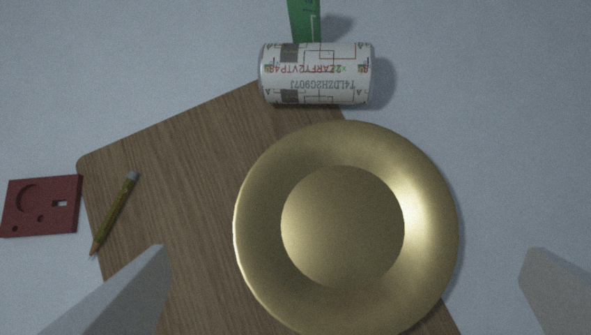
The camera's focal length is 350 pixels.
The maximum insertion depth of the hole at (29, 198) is 7 millimetres.
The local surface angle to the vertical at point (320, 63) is 76°.
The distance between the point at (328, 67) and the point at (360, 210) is 153 millimetres.
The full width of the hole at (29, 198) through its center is 34 millimetres.
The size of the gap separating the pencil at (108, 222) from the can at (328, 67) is 168 millimetres.
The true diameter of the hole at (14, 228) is 7 millimetres.
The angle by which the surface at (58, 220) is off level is 0°.
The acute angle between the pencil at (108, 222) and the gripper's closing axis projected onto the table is 69°.
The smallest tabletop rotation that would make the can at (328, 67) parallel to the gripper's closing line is 3°.
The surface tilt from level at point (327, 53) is 8°.
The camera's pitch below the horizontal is 72°.
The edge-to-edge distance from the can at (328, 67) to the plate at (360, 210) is 18 millimetres.
